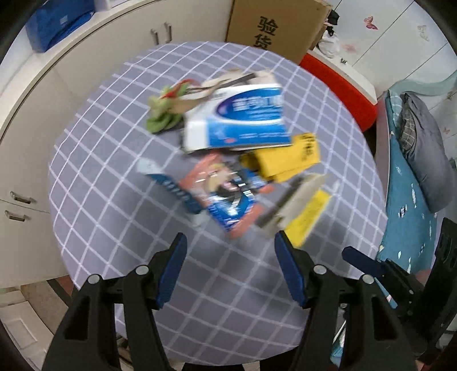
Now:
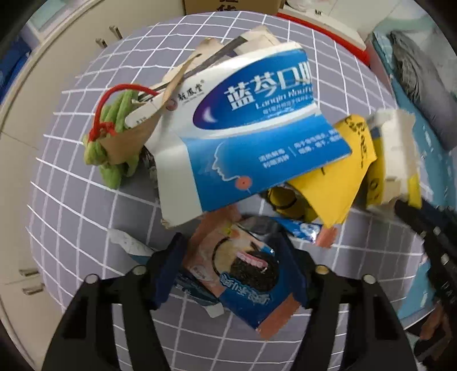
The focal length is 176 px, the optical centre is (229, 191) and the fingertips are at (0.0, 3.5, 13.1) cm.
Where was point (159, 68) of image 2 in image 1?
[201, 76]
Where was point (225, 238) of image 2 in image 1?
[215, 171]
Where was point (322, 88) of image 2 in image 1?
[300, 117]
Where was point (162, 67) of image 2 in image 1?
[203, 75]
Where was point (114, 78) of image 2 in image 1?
[169, 70]
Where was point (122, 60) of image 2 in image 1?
[177, 60]
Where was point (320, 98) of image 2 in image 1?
[296, 122]
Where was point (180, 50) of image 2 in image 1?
[217, 68]
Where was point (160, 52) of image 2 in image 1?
[204, 65]
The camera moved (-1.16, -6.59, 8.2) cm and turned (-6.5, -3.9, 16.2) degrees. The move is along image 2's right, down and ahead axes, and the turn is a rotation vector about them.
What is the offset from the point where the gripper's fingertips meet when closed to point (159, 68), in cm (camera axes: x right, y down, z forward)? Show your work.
Same point in image 1: (201, 76)
Lens distortion: too large to triangulate
Estimated depth ≈ 14.0 cm
Right of the camera ≈ -7.4 cm
Down from the camera ≈ -12.8 cm
Offset = (right, down, depth) - fingertips = (-7.4, -12.8, 14.0) - (0.0, 3.5, 13.1) = (-7.4, -16.3, 0.9) cm
Would the fingertips close on that exact spot? no
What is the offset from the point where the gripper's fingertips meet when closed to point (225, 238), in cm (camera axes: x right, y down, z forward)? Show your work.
Same point in image 1: (215, 171)
Lens distortion: small
With the camera's turn undone = (215, 171) rotated by (6.5, 3.9, -16.2) degrees = (219, 154)
Disparity in y = 154 - 238 = -84 px
Pixels from centre = 154 - 191 = -37 px
Depth = (focal length × move down - pixels from centre × move ahead) / disparity = (176 × (-6.59) - (-37) × 8.2) / (-84) = (-1159.84 - (-303.4)) / (-84) = -856.44 / (-84) = 10.2 cm
Right of the camera = (x - centre x) × depth / focal length = (225 - 229) × 10.2 / 176 = -0.2 cm
Down from the camera = (y - centre y) × depth / focal length = (238 - 191) × 10.2 / 176 = 2.7 cm
Offset = (right, down, depth) - fingertips = (-0.2, 2.7, 10.2) - (0.0, 3.5, 13.1) = (-0.2, -0.8, -2.9) cm
Would the fingertips close on that exact spot? maybe
